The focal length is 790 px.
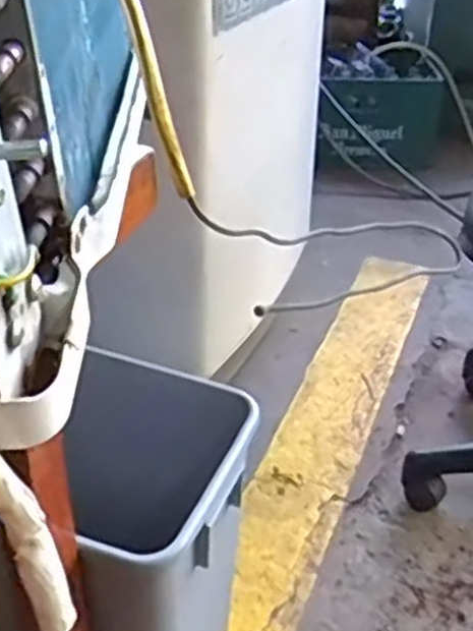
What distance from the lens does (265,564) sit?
112.1cm

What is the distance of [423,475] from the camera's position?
119.7cm

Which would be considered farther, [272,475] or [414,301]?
[414,301]

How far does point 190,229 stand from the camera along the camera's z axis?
1.197m

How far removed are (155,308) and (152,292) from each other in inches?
1.06

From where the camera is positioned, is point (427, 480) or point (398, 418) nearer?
point (427, 480)

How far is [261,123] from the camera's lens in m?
1.384

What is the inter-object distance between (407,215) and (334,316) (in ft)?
1.881

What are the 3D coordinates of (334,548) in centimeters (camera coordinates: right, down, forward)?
(13.8, 32.5, 113.9)

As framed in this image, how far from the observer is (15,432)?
249 millimetres

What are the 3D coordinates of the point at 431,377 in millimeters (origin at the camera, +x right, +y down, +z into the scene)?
(357, 112, 1453)

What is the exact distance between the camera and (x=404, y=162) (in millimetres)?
1983

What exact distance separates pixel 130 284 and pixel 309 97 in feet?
1.554

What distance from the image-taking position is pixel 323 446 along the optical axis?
1306 millimetres

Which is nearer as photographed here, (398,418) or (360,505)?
(360,505)

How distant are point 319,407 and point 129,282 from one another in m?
0.399

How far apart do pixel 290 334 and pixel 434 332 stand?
0.994 feet

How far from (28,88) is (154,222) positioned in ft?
3.042

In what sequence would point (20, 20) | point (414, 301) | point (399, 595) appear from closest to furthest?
1. point (20, 20)
2. point (399, 595)
3. point (414, 301)

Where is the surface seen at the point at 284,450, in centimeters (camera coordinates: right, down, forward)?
(7.8, 21.6, 129.8)

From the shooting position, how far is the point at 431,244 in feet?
5.981

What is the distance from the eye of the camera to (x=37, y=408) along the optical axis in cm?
24.7

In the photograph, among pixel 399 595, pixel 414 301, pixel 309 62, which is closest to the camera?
pixel 399 595
